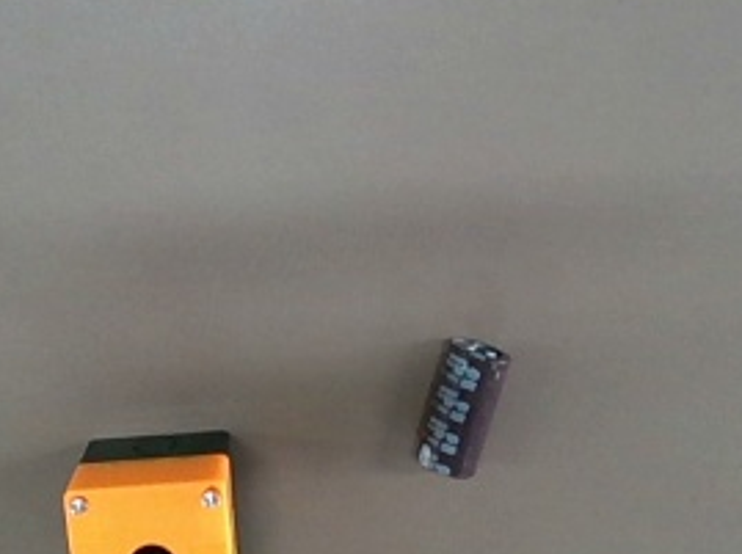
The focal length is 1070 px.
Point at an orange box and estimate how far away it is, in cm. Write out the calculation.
Pixel: (150, 497)
Edges: (69, 547), (235, 535)
Span in the image = √((235 - 69)² + (547 - 535)²) = 166 px
Real span ≈ 7.3 cm
Depth = focal length · real span / span in the image = 1070 · 7.3 / 166 = 47.1 cm
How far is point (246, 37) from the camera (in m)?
0.485
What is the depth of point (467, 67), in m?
0.491
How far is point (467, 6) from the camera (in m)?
0.485
